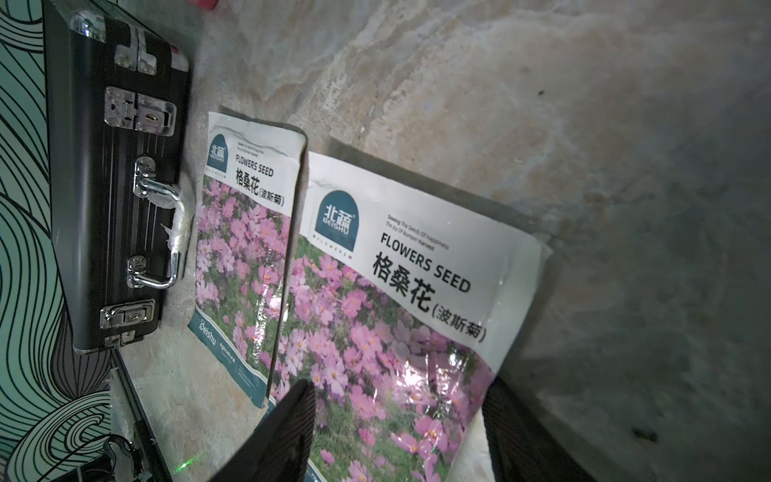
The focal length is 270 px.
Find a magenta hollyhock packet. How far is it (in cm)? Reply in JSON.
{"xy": [253, 154], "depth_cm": 16.7}
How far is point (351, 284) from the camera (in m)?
0.126
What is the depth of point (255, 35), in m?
0.169
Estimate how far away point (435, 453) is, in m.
0.105
